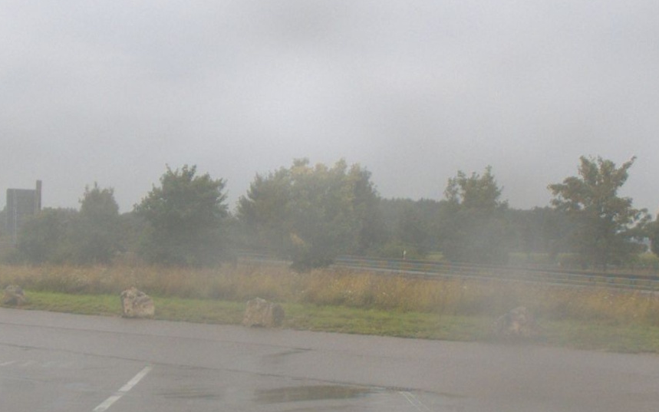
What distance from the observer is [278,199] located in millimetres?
63299

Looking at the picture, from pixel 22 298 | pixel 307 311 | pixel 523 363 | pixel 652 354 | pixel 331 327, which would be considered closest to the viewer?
pixel 523 363

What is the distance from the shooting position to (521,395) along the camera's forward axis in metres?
15.3

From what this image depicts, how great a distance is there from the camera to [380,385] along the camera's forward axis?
16.8 m

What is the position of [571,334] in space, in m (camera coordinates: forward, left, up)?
(23.08, -4.44, -2.27)

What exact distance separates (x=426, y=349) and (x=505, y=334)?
226 cm

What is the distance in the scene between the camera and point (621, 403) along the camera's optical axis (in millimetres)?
14444

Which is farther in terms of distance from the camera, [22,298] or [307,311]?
[22,298]

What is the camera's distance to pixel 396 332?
2475 cm

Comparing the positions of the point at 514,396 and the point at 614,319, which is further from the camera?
the point at 614,319

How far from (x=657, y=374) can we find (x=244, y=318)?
12059mm

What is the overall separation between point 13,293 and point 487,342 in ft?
52.4

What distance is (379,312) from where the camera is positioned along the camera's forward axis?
27.5 meters

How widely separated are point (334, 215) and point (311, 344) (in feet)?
138

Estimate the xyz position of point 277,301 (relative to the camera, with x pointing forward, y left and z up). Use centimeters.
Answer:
(3062, 129, -225)

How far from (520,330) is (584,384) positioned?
6.70 metres

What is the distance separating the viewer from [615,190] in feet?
243

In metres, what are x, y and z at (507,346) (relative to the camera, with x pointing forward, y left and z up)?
(22.22, -3.15, -2.39)

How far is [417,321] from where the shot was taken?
85.8 ft

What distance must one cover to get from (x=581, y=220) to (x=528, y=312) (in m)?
53.4

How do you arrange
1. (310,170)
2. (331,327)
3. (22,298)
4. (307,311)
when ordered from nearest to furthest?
(331,327), (307,311), (22,298), (310,170)

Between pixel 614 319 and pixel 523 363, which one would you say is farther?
pixel 614 319

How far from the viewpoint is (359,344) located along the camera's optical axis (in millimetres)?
22484
